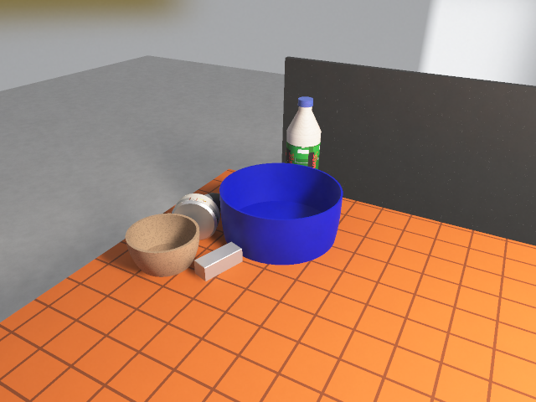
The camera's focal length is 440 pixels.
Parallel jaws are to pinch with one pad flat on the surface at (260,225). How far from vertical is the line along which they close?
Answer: 90 deg
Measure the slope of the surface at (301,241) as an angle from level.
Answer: 88 deg
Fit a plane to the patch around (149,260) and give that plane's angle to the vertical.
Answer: 7 deg
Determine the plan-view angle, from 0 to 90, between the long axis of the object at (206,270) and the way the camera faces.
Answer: 46 deg
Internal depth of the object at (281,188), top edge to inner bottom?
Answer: 85 millimeters
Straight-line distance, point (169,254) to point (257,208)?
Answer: 265 millimeters
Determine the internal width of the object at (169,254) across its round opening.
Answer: 111 millimeters
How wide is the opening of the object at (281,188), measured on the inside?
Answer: 217 millimeters
